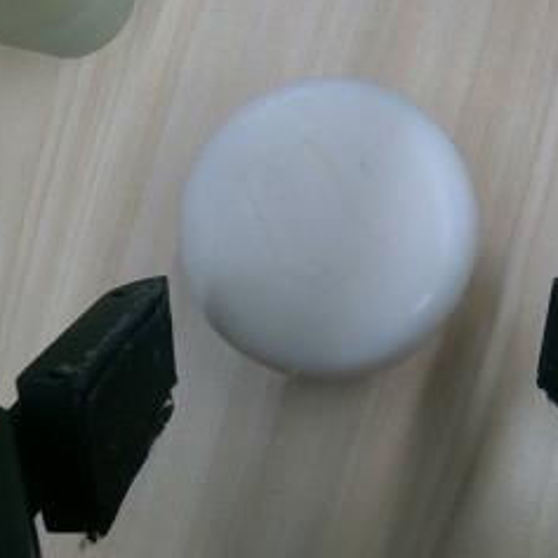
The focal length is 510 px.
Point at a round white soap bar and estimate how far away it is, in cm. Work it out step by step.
Pixel: (328, 234)
Edge pixels: (180, 227), (476, 227)
Span in pixels = 476 - 180 = 296 px
True span ≈ 6.2 cm
Depth = focal length × true span / span in pixels = 510 × 6.2 / 296 = 10.7 cm
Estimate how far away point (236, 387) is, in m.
0.144
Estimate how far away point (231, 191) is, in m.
0.107
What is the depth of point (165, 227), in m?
0.150
